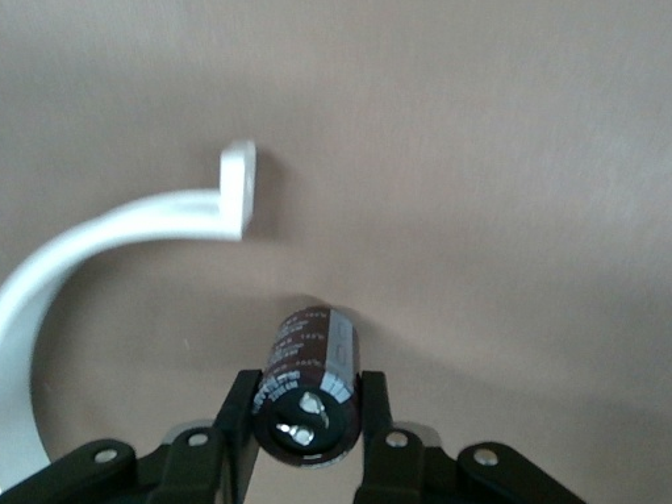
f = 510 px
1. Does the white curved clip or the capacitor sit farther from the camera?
The white curved clip.
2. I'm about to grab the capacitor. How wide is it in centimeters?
2.6 cm.
